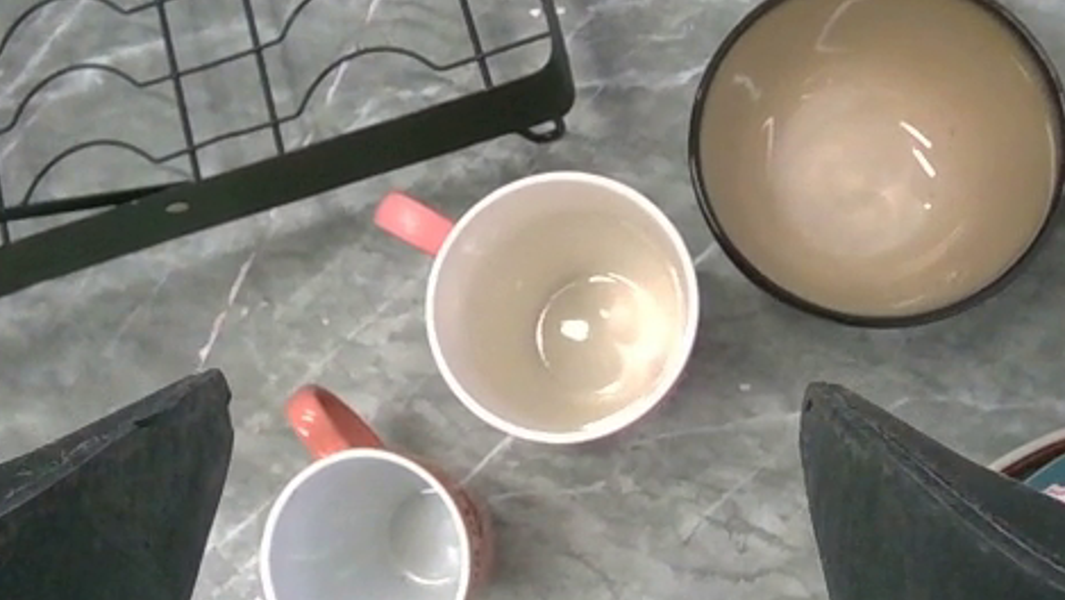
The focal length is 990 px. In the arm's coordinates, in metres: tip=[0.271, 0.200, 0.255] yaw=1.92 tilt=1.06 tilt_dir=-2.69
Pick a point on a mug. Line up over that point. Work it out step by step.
Mug: at (378, 548)
Where the gripper would land: (615, 423)
Error right in the image: about -0.103 m
Error up in the image: about -0.046 m
Image right, in the arm's axes = (cos(yaw), sin(yaw)) = (cos(1.92), sin(1.92)) = (-0.342, 0.940)
Image up, in the arm's axes = (-sin(yaw), cos(yaw)) = (-0.940, -0.342)
Move = error right * image right + error up * image up = -0.103 * (-0.342, 0.940) + (-0.046) * (-0.940, -0.342) = (0.078, -0.081) m
New position = tip + move = (0.271, 0.200) + (0.078, -0.081) = (0.349, 0.119) m
Distance to move = sqrt(0.078^2 + (-0.081)^2) = 0.112 m
Lined up before moving (within 0.02 m)? 0.112 >= 0.02, so no
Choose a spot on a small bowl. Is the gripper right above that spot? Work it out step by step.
Small bowl: at (879, 151)
Where the gripper would land: (615, 423)
Error right in the image: about 0.093 m
Error up in the image: about 0.106 m
Image right, in the arm's axes = (cos(yaw), sin(yaw)) = (cos(1.92), sin(1.92)) = (-0.342, 0.940)
Image up, in the arm's axes = (-sin(yaw), cos(yaw)) = (-0.940, -0.342)
Move = error right * image right + error up * image up = 0.093 * (-0.342, 0.940) + 0.106 * (-0.940, -0.342) = (-0.131, 0.051) m
New position = tip + move = (0.271, 0.200) + (-0.131, 0.051) = (0.140, 0.251) m
Distance to move = sqrt((-0.131)^2 + 0.051^2) = 0.141 m
Lined up (within 0.02 m)? 0.141 >= 0.02, so no
